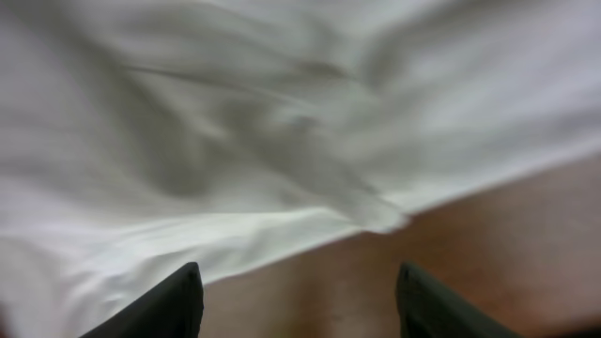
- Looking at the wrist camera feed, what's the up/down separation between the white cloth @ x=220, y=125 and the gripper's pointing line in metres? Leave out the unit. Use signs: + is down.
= -0.030
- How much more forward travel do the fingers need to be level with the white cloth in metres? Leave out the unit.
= 0.060
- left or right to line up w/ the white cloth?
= left
